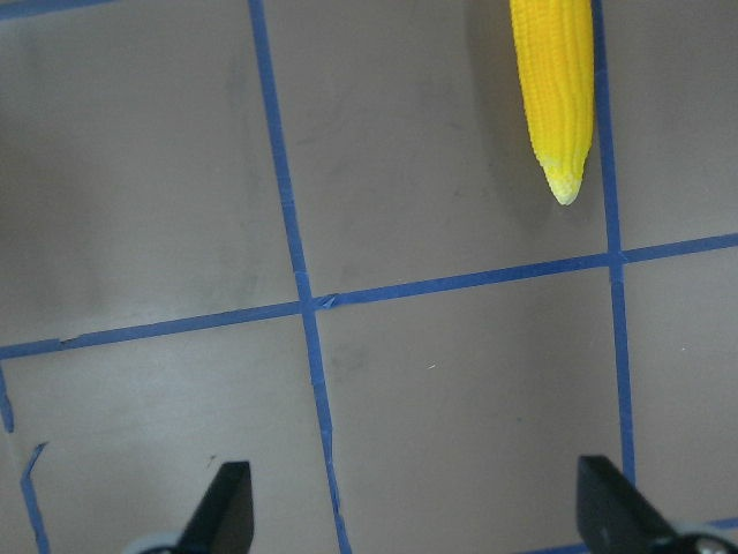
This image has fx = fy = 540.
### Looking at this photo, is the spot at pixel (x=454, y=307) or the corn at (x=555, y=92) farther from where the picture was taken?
The spot at pixel (x=454, y=307).

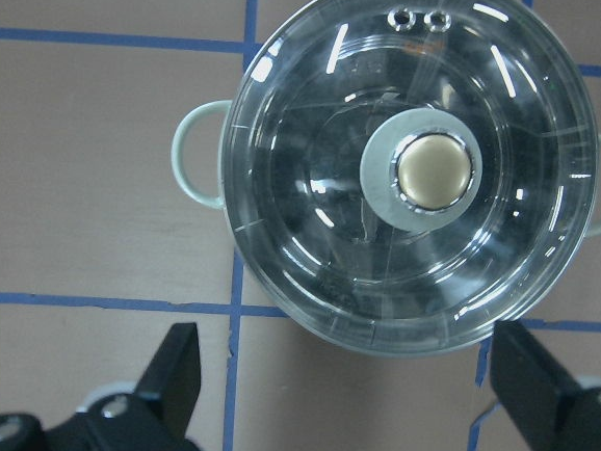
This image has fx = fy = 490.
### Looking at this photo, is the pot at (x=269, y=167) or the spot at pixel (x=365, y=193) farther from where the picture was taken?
The pot at (x=269, y=167).

